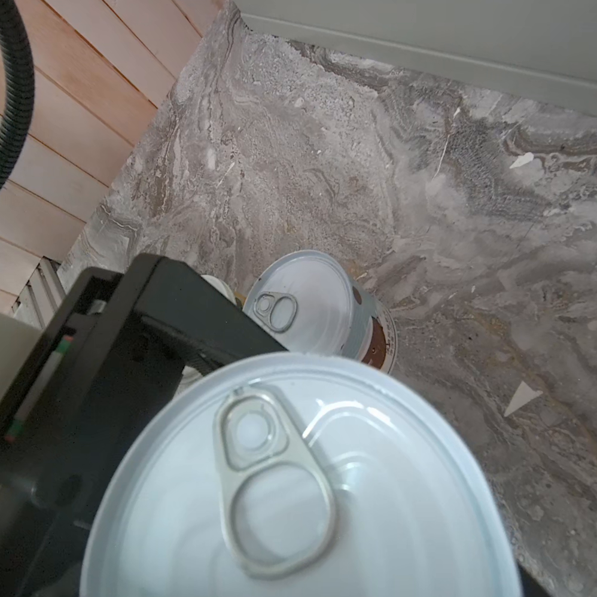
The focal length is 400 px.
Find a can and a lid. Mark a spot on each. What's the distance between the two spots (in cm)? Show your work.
Can: at (310, 305), depth ≈ 21.5 cm
Lid: at (354, 576), depth ≈ 6.8 cm
Offset in the image plane ≈ 4.7 cm
Depth offset = 21.5 - 6.8 = 14.7 cm
Straight-line distance = sqrt(offset in the image plane^2 + depth offset^2) = sqrt(4.7^2 + 14.7^2) = 15.4 cm
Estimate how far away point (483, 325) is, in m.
0.221
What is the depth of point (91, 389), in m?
0.108
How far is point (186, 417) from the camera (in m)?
0.082
